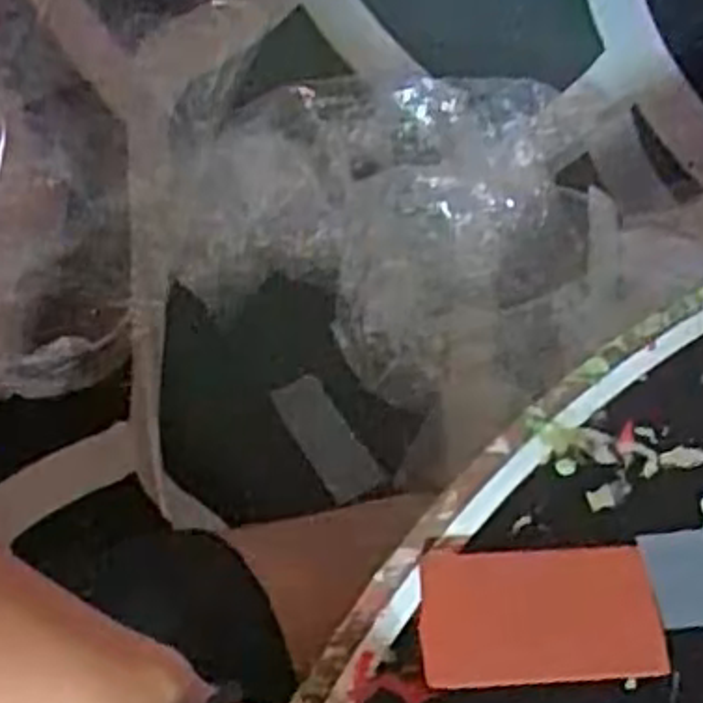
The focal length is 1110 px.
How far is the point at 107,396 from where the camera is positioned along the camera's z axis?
75.9 centimetres

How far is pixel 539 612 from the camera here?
406 millimetres

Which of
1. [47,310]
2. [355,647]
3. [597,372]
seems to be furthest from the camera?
[47,310]

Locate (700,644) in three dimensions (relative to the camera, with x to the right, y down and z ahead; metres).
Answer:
(0.126, 0.106, 0.397)

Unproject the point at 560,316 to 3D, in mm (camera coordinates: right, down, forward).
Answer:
(136, -23, 725)

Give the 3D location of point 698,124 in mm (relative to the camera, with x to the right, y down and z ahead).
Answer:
(263, -172, 851)

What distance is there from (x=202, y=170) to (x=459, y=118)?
0.185 metres

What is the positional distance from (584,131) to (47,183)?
0.383m

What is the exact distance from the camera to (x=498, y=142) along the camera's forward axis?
0.794 meters

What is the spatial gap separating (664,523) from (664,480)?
2.0cm

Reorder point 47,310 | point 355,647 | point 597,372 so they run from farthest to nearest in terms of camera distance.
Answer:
1. point 47,310
2. point 597,372
3. point 355,647

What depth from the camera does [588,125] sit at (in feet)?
2.663

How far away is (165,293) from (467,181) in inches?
9.10

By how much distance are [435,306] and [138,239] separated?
0.712 feet

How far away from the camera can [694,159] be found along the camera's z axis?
0.853 metres

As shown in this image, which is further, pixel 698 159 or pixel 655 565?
pixel 698 159

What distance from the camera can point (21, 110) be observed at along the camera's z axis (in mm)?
768

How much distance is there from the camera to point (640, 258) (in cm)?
71.2

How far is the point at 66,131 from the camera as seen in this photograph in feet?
2.541

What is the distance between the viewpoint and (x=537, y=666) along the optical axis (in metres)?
0.394

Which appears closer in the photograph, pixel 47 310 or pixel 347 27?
pixel 47 310

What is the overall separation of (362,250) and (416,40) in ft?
0.873

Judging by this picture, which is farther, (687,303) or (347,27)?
(347,27)
